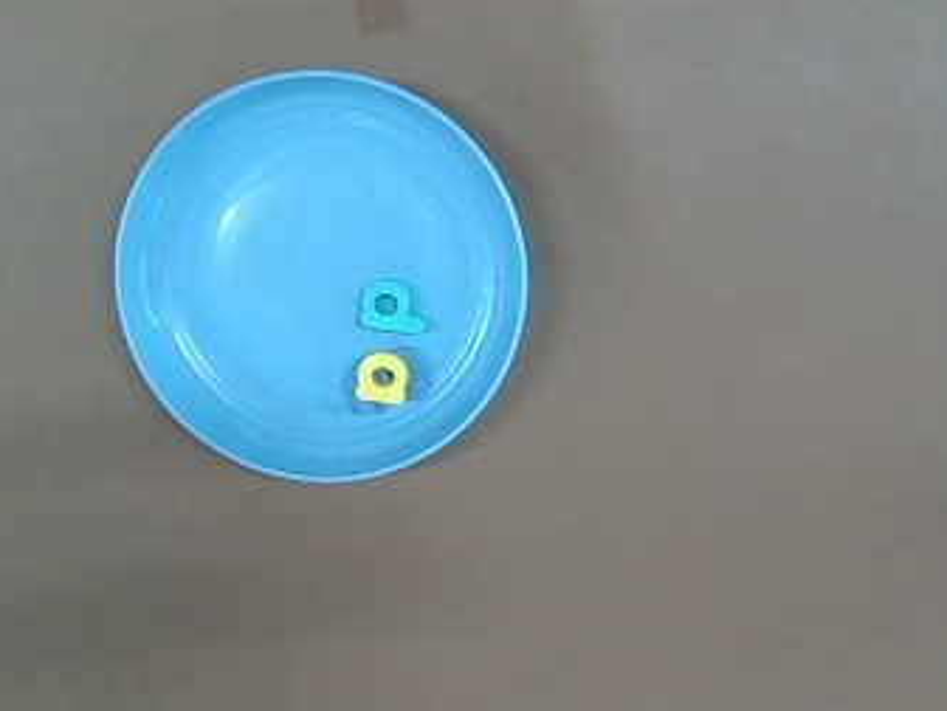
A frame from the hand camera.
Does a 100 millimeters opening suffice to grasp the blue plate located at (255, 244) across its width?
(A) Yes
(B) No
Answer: (B)
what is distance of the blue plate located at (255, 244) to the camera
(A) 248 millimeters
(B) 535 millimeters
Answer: (B)
